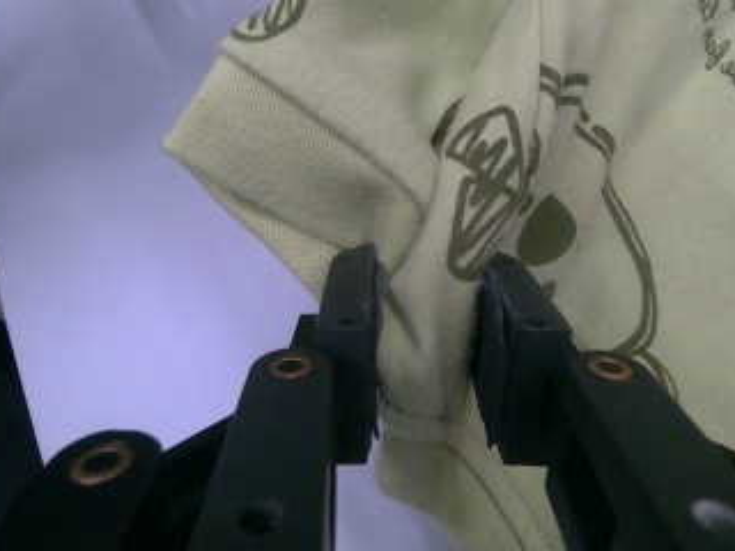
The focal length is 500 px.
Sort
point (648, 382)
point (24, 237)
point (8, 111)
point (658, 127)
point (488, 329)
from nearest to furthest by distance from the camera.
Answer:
point (648, 382) → point (488, 329) → point (658, 127) → point (24, 237) → point (8, 111)

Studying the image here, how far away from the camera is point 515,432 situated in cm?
7.8

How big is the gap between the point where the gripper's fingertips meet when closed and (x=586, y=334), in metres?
0.05

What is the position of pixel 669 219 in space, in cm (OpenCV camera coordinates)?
(8.5, -1.6, 13.8)

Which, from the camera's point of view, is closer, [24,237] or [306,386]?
[306,386]

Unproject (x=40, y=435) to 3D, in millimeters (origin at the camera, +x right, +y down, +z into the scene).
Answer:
(-101, 50, 157)

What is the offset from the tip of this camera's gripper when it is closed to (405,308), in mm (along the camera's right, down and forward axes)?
(-5, 0, -15)

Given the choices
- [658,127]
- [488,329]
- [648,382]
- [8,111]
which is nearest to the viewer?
[648,382]

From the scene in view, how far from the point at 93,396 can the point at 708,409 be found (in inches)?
6.80

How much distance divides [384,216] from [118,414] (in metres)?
0.11

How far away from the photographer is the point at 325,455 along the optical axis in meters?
0.06

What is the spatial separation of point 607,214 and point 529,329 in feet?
0.28

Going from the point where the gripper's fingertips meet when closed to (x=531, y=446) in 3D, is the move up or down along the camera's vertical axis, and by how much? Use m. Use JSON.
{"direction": "down", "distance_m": 0.021}

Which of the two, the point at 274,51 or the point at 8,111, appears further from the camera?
the point at 8,111

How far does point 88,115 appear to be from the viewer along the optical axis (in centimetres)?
20.6

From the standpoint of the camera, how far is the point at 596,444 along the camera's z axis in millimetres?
60

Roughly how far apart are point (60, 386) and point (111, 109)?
0.11 metres

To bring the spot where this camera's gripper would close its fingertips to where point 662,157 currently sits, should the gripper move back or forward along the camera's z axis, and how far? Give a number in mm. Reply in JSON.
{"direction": "forward", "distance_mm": 32}

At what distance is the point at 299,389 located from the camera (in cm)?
6.6

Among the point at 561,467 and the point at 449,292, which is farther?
the point at 449,292

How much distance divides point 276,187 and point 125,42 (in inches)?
6.51

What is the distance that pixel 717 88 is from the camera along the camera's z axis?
149 millimetres

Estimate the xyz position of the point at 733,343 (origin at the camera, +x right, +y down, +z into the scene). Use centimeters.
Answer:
(9.1, 1.7, 12.0)

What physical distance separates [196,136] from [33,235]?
0.409 ft

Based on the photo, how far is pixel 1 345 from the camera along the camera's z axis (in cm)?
33.0

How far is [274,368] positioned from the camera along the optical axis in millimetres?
71

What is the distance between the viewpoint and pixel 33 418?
160 mm
